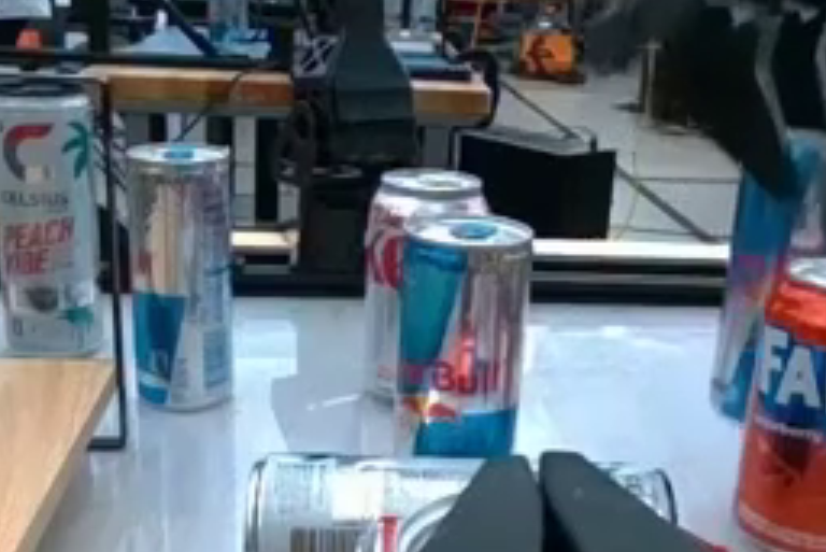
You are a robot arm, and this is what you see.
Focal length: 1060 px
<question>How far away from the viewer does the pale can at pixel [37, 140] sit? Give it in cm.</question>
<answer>44.3 cm</answer>
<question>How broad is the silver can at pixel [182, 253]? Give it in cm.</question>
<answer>4.9 cm</answer>
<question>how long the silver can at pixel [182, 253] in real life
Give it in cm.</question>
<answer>14.1 cm</answer>
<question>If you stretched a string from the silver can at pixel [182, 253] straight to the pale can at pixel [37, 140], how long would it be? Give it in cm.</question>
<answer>10.5 cm</answer>
